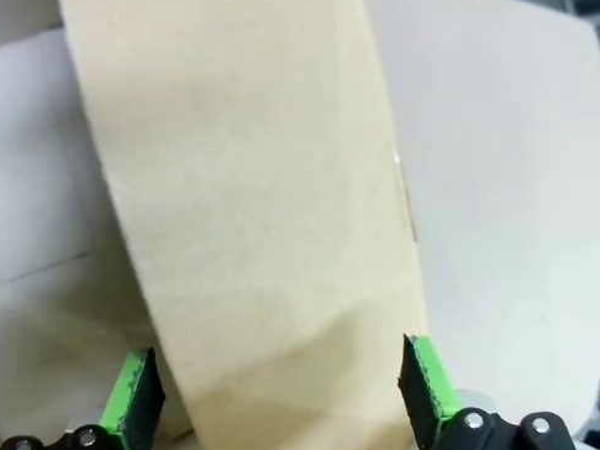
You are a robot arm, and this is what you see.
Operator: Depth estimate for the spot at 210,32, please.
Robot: 0.137 metres.
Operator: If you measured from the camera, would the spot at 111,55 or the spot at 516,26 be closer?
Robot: The spot at 111,55.
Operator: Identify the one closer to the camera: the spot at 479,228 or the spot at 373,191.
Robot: The spot at 373,191.
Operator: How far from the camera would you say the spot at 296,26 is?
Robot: 0.153 metres.
